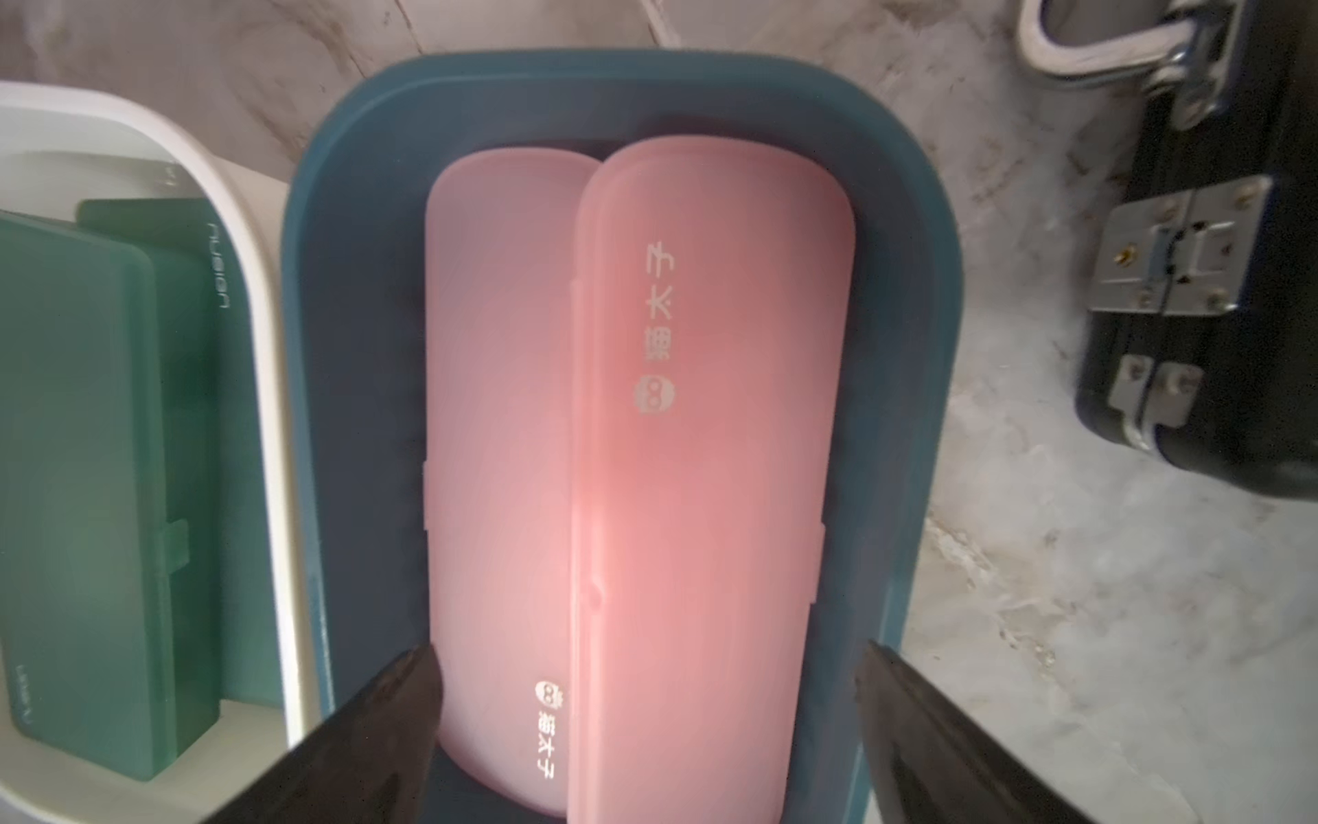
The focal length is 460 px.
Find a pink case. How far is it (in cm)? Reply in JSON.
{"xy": [716, 227], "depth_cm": 11.3}
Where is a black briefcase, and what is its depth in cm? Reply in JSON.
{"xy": [1196, 250], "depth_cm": 11.3}
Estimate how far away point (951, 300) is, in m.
0.099
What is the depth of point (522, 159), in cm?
12.6
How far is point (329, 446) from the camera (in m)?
0.138
